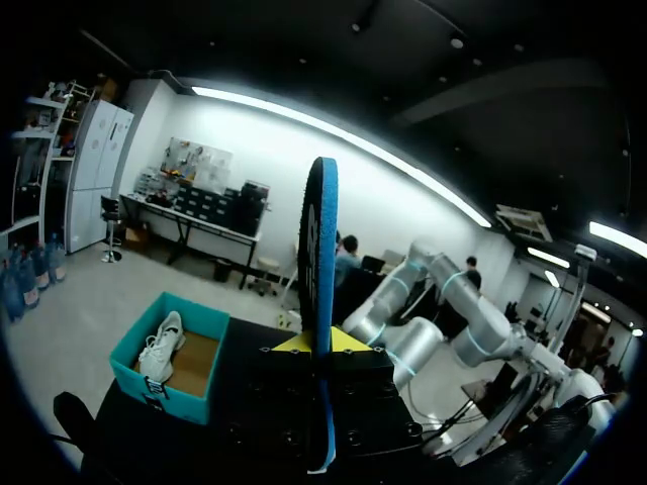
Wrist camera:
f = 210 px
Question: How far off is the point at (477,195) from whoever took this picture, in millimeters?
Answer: 3366 millimeters.

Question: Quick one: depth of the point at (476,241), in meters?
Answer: 4.129 meters.

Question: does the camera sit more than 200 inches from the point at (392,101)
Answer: No.

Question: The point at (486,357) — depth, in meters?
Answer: 0.398 meters.

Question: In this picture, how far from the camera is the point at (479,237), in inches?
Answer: 163.0 inches.

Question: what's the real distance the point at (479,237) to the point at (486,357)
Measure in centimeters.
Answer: 501.3 centimeters.

